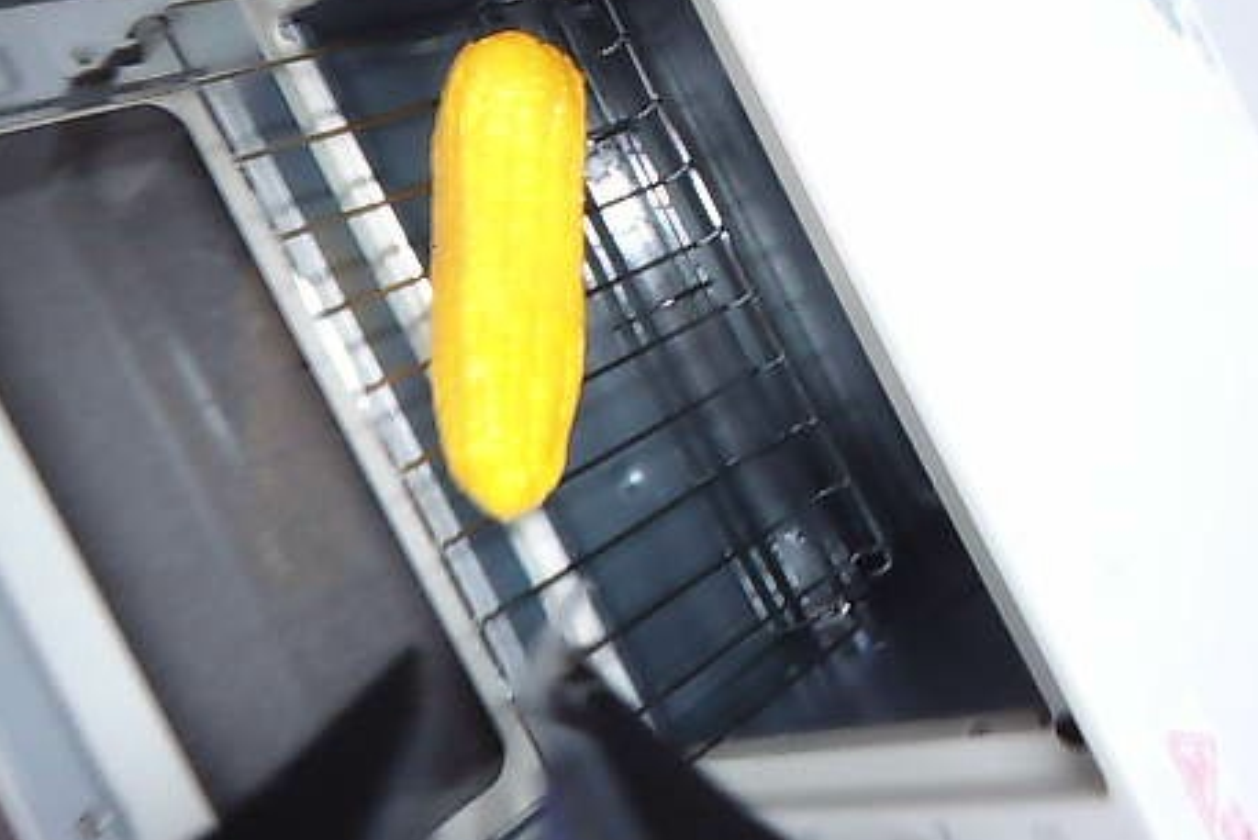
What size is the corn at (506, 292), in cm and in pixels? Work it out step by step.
Actual size ≈ 13.2 cm
Opposite edges: (504, 519), (510, 31)
Apparent size = √((510 − 504)² + (519 − 31)²) = 488 px
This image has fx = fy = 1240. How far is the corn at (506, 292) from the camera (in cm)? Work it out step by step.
Distance from the camera = focal length × actual size ÷ apparent size = 1240 × 13.2 ÷ 488 = 33.5 cm
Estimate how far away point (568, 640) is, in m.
0.377
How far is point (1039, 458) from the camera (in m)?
0.264
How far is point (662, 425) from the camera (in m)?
0.451
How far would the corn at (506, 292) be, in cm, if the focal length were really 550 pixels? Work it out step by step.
Distance from the camera = focal length × actual size ÷ apparent size = 550 × 13.2 ÷ 488 = 14.9 cm
